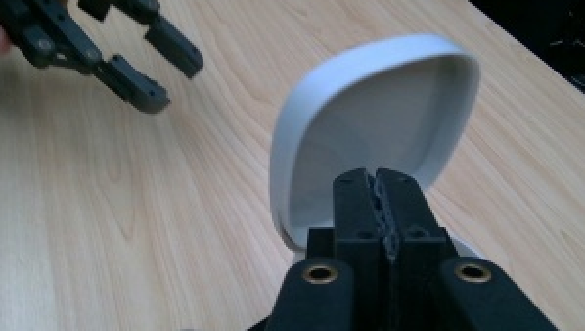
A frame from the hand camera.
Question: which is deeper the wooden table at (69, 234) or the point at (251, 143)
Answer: point at (251, 143)

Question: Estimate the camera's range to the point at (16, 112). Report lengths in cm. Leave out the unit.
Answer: 33.5

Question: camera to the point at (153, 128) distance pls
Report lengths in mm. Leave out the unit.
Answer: 340

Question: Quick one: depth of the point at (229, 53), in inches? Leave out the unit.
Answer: 16.4

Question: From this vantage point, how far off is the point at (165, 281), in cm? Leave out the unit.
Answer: 25.7

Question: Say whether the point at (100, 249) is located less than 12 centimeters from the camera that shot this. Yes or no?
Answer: No

